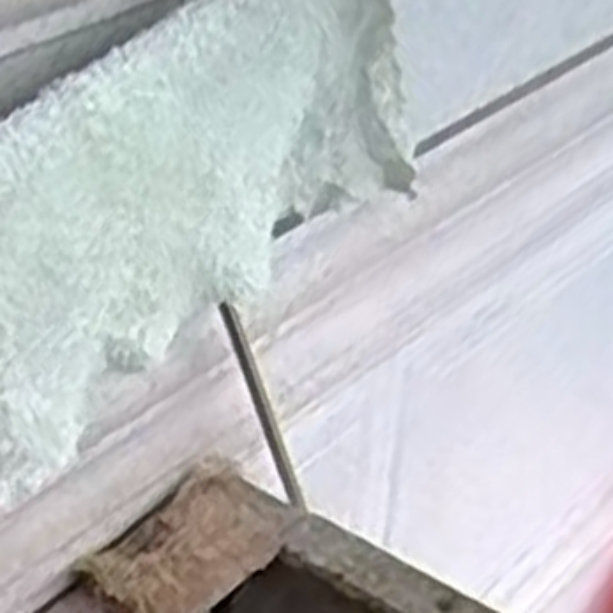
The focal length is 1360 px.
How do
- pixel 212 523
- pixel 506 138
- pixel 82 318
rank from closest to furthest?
pixel 82 318 → pixel 212 523 → pixel 506 138

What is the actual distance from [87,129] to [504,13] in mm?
431

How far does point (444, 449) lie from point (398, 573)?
0.28m

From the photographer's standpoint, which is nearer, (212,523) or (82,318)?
(82,318)

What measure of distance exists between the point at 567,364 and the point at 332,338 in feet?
1.79

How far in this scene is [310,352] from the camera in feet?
2.66

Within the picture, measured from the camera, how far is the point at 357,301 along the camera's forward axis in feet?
2.71

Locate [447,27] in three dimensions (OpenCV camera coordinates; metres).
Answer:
(0.082, -0.160, 0.817)

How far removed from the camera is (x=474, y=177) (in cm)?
87.6

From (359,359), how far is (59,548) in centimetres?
25.1

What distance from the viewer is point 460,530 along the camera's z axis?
1.07m

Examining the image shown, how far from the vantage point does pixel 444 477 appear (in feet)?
3.35

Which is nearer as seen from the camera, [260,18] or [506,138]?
[260,18]

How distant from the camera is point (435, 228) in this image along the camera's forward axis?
85.7 cm

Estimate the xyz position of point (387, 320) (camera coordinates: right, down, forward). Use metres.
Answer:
(0.051, 0.009, 0.864)

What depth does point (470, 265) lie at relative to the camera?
3.041 ft

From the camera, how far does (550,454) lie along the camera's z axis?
133.3cm

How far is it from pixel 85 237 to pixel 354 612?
0.31 metres

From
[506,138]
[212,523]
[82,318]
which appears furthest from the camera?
[506,138]

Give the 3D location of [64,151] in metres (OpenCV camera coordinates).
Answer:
(-0.088, -0.056, 0.499)

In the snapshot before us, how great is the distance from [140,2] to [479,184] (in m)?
0.35

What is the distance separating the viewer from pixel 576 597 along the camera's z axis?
4.780ft
